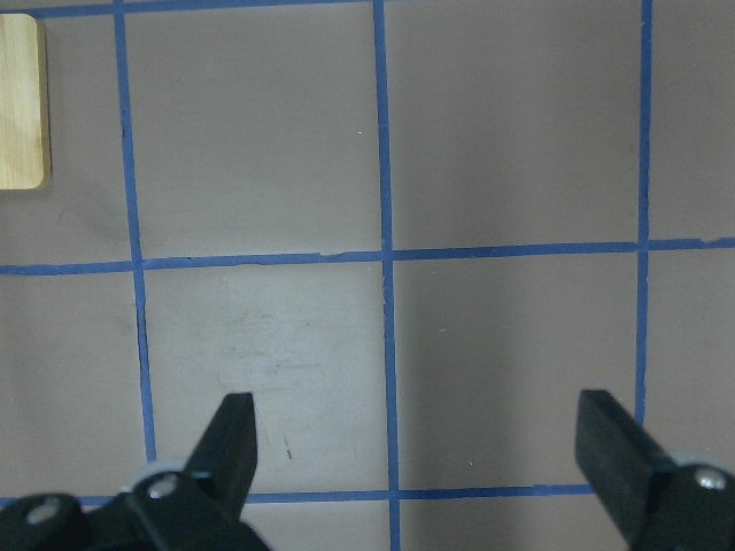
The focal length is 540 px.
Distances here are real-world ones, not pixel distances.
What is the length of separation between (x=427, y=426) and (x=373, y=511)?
0.103m

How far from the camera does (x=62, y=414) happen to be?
532 millimetres

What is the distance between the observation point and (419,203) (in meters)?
0.505

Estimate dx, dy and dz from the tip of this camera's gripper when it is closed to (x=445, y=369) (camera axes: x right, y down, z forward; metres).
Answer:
(0.055, 0.053, 0.361)

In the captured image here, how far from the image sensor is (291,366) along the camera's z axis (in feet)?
1.716

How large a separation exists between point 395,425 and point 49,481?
35.3 cm

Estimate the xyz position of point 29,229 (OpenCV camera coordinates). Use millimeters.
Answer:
(-333, -43, 514)

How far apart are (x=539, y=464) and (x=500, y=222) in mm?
241

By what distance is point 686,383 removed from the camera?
518mm

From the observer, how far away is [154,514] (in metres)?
0.091

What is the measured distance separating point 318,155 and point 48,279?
0.288 metres

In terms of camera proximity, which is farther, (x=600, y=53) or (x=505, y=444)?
(x=505, y=444)

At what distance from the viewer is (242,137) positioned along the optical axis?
502 millimetres

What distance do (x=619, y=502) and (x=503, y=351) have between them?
0.406 m

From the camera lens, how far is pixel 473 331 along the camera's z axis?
1.694 feet

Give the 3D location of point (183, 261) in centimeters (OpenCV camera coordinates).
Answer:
(-18.5, -1.2, 51.5)

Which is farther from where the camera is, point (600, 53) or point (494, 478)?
point (494, 478)

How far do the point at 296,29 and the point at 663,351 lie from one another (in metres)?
0.460

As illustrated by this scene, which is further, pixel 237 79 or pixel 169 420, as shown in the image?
pixel 169 420

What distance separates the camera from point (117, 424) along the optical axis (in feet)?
1.745

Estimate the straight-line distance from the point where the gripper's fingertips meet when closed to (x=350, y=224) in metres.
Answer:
0.361

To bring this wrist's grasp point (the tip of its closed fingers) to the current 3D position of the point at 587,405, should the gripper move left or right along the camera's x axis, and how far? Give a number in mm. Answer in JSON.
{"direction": "right", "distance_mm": 42}

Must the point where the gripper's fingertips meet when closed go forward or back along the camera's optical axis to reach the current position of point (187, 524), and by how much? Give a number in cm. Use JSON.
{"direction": "back", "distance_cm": 7.2}

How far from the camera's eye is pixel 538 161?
0.500 meters

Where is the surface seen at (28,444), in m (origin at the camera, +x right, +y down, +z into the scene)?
(-0.349, 0.171, 0.536)
